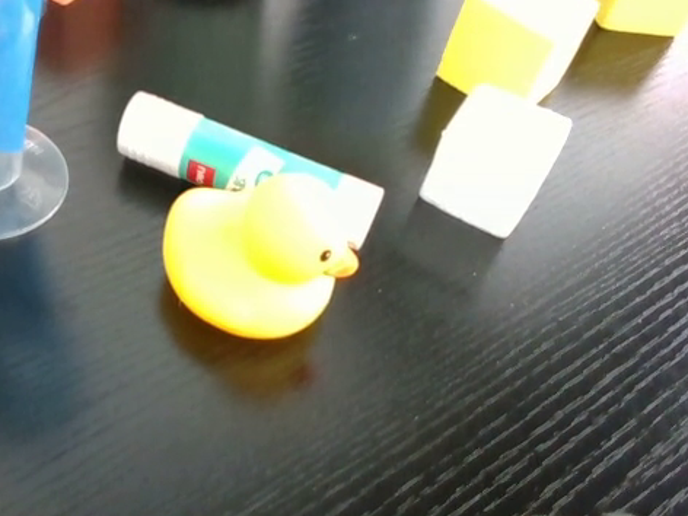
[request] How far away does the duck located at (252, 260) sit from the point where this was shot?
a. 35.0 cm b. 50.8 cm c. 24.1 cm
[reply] c.
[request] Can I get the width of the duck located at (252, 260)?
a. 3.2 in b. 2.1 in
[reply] b.
